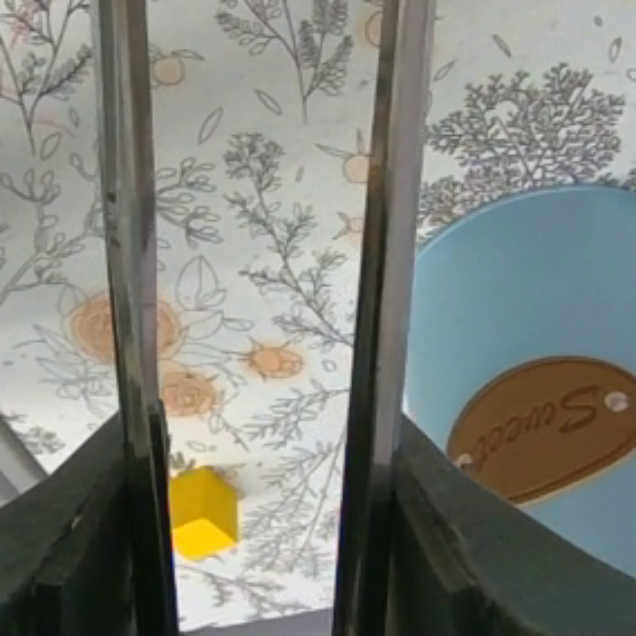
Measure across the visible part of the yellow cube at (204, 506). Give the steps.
Physical size ≈ 3.5 cm
Opposite edges: (200, 468), (209, 553)
Apparent size = √((209 - 200)² + (553 - 468)²) = 85 px
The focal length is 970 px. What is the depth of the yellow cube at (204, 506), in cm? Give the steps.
Depth = focal length · physical size / apparent size = 970 · 3.5 / 85 = 39.9 cm
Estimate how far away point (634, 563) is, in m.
0.22
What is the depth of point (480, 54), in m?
0.27
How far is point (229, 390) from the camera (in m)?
0.37
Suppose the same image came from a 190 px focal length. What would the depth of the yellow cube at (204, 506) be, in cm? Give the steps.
Depth = focal length · physical size / apparent size = 190 · 3.5 / 85 = 7.8 cm
